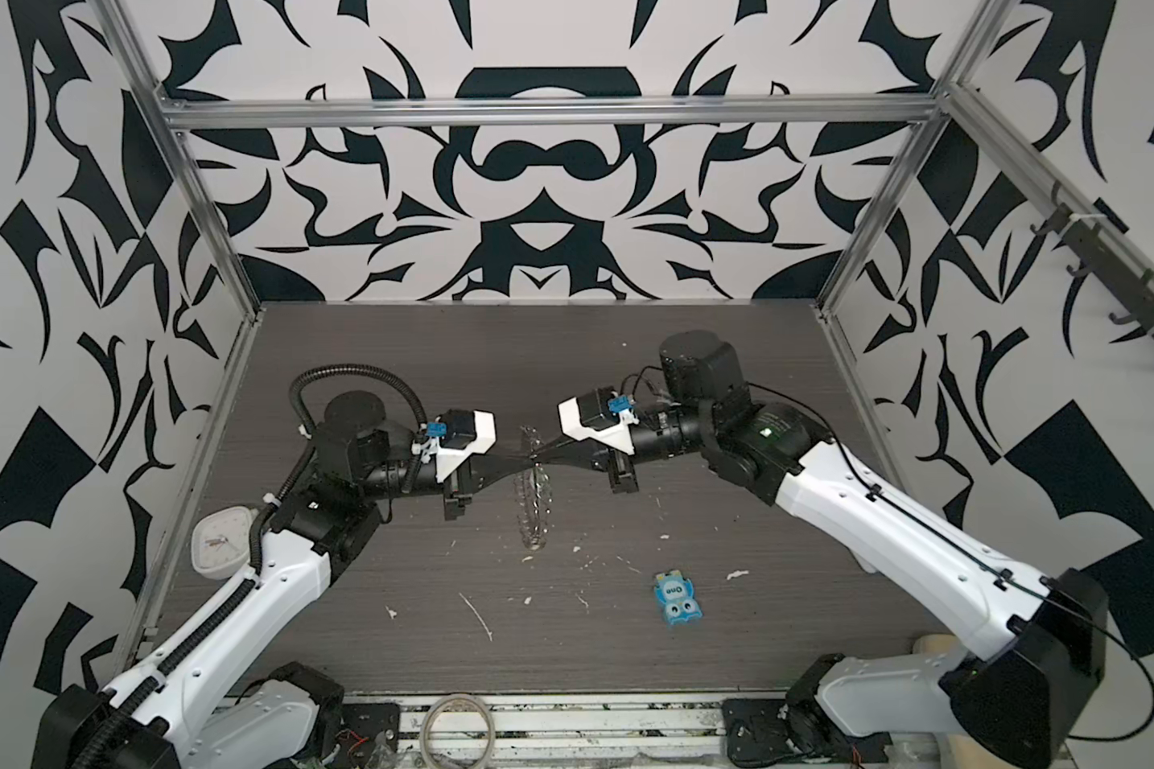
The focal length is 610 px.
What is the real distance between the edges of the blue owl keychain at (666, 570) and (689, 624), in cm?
7.5
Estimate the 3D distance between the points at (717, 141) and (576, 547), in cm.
69.3
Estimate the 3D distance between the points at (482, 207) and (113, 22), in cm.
58.6
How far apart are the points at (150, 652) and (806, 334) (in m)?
1.187
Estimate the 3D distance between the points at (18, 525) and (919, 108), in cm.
134.3
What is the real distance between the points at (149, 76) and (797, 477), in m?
1.006
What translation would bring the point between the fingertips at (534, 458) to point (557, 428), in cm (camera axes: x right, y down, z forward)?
1.8, -4.3, -9.4
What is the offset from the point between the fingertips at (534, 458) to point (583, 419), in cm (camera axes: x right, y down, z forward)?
4.0, -5.2, -10.6
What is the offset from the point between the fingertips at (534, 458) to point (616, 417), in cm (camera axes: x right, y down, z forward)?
7.1, -5.4, -10.2
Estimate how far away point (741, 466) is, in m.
0.534
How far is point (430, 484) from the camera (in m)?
0.628
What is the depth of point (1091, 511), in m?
0.712
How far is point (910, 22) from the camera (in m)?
0.873
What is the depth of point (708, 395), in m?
0.569
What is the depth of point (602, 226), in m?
1.147
